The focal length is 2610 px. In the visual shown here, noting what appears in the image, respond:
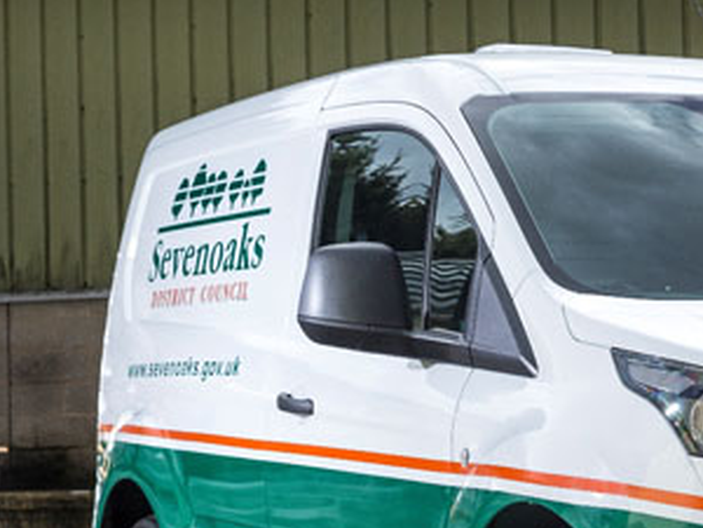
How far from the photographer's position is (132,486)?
30.1 ft

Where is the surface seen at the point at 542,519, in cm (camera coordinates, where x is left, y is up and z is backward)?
(-47, -63, -639)

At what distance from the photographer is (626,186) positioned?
6.85 metres

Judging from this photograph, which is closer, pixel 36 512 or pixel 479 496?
pixel 479 496

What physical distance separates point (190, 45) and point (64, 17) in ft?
3.52

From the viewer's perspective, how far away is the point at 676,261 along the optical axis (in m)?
6.61

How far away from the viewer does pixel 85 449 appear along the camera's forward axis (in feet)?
62.0

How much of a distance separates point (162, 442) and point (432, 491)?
2134 millimetres

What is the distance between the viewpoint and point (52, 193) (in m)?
19.7

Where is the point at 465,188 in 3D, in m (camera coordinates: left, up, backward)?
(-0.30, 0.20, -6.91)

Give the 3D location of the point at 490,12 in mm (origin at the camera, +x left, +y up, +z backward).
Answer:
(-971, 1744, -18248)

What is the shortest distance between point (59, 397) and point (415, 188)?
1208 cm

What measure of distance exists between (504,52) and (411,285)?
3.23 feet

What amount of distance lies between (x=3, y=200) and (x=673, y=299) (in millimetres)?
13895

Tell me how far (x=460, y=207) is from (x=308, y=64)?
12.1 meters

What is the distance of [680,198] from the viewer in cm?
684

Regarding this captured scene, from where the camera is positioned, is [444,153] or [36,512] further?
[36,512]

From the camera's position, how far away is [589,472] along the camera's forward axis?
238 inches

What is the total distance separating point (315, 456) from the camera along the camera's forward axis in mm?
7440

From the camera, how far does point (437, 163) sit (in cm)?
715
